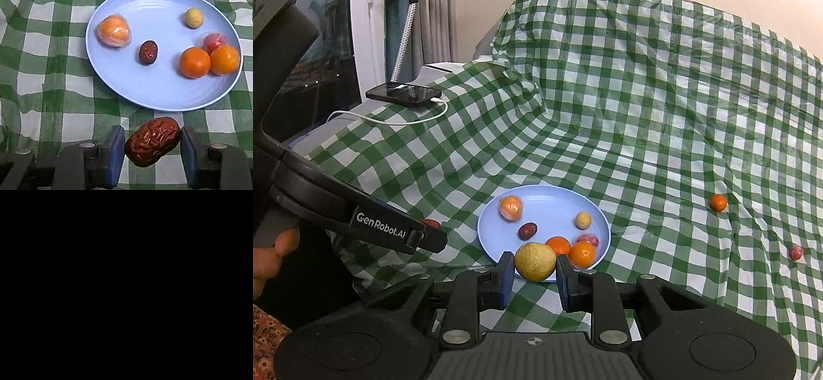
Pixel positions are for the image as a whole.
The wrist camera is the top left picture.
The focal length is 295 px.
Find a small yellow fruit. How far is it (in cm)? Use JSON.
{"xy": [194, 17], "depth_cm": 39.4}
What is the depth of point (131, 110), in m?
0.32
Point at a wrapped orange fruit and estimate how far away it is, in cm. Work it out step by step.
Pixel: (114, 31)
Opposite edges: (96, 31), (130, 31)
Span in the image = 130 - 96 = 34 px
Real span ~ 4.0 cm
Depth = focal length * real span / span in the image = 295 * 4.0 / 34 = 34.7 cm
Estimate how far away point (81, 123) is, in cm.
29.0
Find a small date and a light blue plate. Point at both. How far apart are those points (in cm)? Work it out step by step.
Small date: pixel (147, 52), depth ~ 35.0 cm
Light blue plate: pixel (158, 91), depth ~ 33.8 cm
Difference across the image ~ 4.7 cm
Depth difference = 35.0 - 33.8 = 1.2 cm
Total distance = sqrt(difference across the image**2 + depth difference**2) = sqrt(4.7**2 + 1.2**2) = 4.9 cm
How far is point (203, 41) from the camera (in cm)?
37.5
